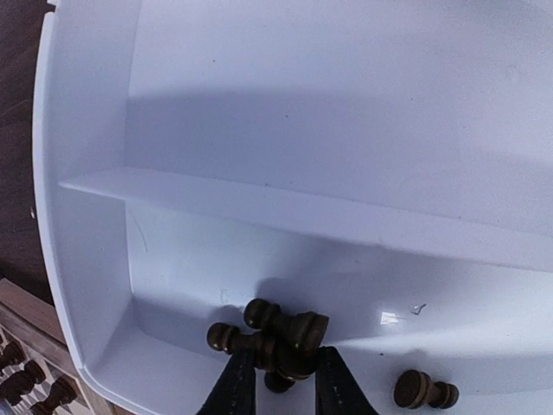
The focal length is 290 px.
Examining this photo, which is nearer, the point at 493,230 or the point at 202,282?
the point at 493,230

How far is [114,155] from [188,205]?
51mm

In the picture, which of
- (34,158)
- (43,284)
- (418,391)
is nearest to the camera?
(34,158)

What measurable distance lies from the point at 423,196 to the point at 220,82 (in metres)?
0.07

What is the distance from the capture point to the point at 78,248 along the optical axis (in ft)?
0.26

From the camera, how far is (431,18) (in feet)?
0.22

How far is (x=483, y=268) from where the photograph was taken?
0.08 m

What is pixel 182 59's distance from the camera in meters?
0.09

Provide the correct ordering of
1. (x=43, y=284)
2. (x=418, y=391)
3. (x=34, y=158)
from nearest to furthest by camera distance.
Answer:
(x=34, y=158), (x=418, y=391), (x=43, y=284)

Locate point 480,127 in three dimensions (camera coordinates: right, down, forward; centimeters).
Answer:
(6.1, -2.3, 7.2)

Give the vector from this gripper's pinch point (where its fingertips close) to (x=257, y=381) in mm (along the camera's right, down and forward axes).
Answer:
(-11, 16, 10)

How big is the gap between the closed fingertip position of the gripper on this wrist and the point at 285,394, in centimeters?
2.2

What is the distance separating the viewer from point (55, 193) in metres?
0.07

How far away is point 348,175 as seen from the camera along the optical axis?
0.08m

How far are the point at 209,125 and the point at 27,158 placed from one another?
11.7 cm

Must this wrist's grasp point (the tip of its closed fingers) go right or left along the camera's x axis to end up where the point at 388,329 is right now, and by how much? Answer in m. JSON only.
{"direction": "right", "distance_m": 0.037}

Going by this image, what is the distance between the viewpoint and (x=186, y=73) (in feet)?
0.28

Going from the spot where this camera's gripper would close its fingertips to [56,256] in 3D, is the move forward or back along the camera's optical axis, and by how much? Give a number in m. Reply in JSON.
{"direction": "back", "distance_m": 0.022}

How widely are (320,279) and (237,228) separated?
0.106ft

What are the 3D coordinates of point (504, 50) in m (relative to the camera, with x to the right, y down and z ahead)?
(0.070, -0.048, 0.064)

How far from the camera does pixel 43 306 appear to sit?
0.449 ft

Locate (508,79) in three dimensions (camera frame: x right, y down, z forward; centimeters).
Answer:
(7.1, -3.9, 6.6)

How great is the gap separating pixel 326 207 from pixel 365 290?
3.6 cm

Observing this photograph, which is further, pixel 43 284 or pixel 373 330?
pixel 43 284

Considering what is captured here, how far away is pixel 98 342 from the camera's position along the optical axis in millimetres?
92

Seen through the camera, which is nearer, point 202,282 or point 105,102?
point 105,102

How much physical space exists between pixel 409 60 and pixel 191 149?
0.07 meters
